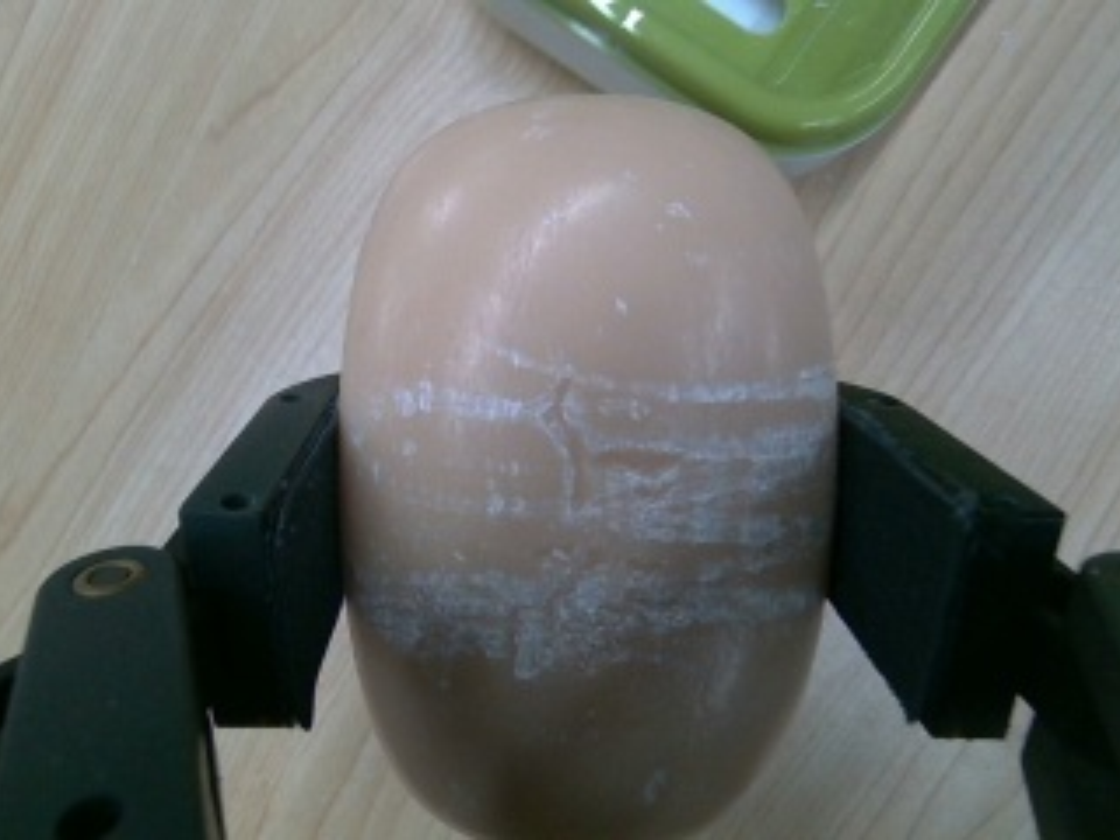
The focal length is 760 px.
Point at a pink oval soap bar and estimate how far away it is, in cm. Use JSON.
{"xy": [589, 376], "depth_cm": 6.9}
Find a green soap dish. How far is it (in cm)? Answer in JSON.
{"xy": [666, 54], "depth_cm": 12.9}
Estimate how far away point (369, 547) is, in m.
0.079
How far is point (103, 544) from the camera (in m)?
0.185
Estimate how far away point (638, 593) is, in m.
0.073
